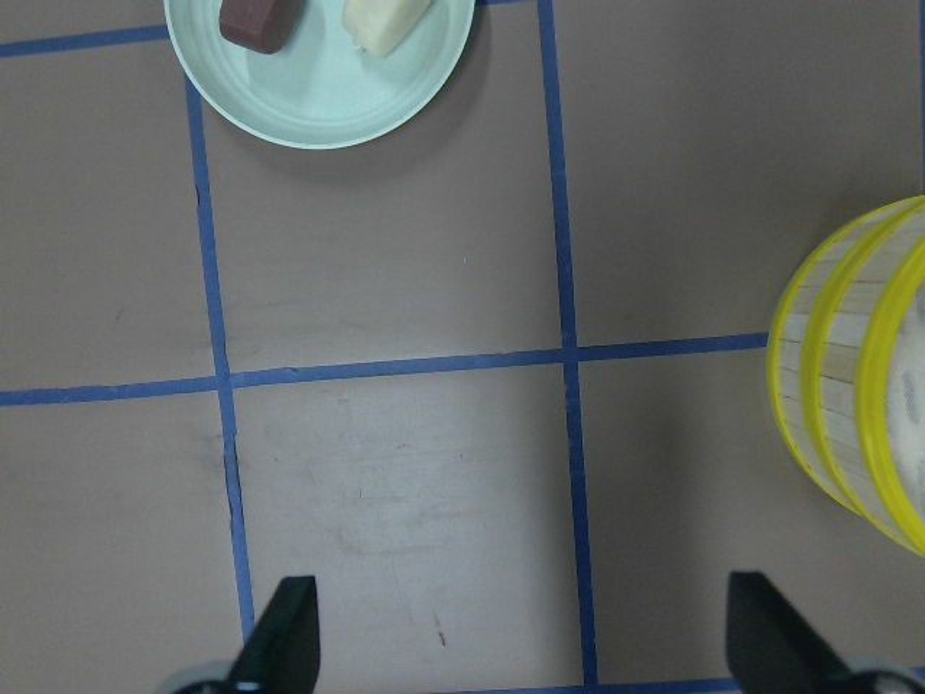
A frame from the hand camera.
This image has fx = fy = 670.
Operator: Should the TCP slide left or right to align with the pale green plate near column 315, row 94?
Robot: left
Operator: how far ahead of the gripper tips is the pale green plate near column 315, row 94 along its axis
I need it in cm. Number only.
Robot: 30.6
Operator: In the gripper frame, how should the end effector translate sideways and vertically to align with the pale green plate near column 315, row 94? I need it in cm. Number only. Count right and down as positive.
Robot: (-11.3, -19.6)
